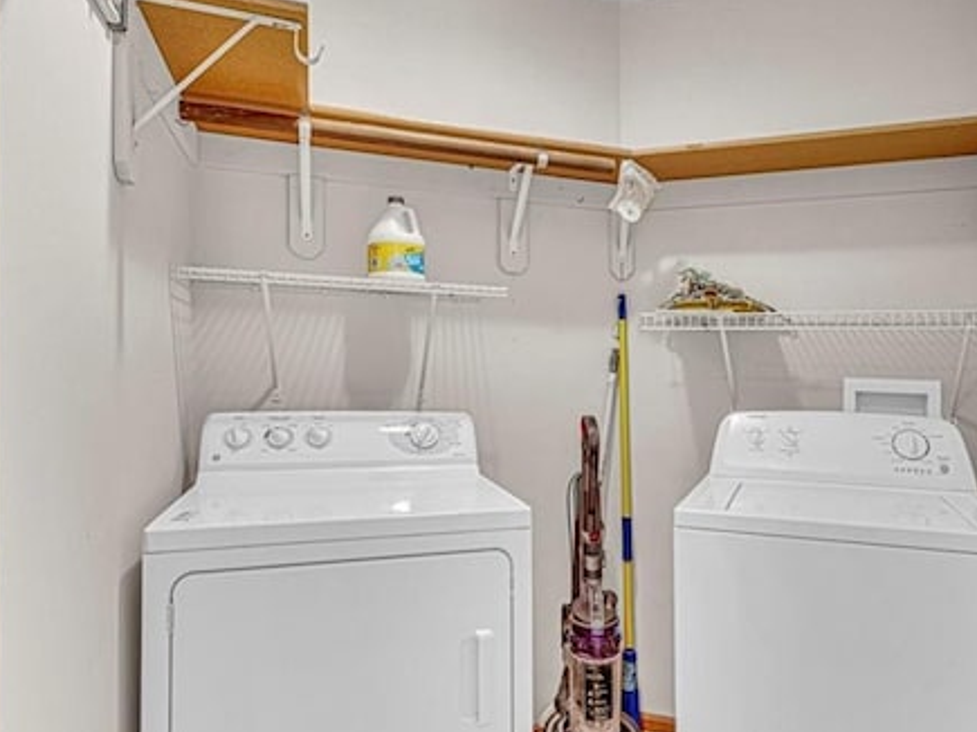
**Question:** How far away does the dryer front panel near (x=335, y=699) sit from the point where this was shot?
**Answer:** approx. 149.8cm

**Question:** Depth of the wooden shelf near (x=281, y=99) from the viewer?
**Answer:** approx. 189.5cm

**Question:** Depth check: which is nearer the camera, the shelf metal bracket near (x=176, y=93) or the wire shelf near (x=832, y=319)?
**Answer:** the shelf metal bracket

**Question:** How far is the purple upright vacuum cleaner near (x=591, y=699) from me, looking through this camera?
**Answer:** approx. 210.3cm

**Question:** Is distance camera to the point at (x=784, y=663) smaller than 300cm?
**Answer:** yes

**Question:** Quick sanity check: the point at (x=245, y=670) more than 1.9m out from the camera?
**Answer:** no

